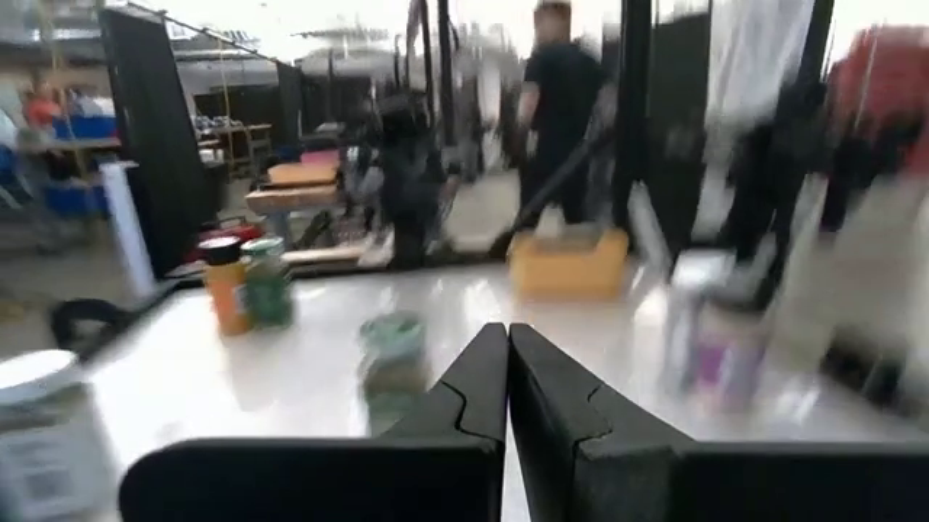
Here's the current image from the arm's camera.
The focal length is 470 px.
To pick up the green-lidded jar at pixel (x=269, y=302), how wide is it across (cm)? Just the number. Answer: 5
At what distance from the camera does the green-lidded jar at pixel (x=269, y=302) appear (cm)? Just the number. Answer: 57
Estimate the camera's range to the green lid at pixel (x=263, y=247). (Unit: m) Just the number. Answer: 0.56
